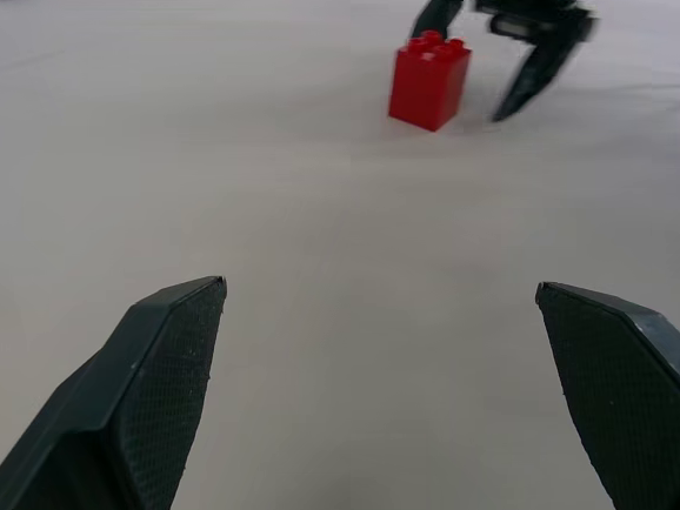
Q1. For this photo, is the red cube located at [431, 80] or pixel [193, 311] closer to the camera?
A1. pixel [193, 311]

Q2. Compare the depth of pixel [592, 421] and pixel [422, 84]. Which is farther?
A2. pixel [422, 84]

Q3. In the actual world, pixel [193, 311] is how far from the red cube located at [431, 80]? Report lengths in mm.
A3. 220

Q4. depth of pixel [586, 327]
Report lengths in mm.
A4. 82

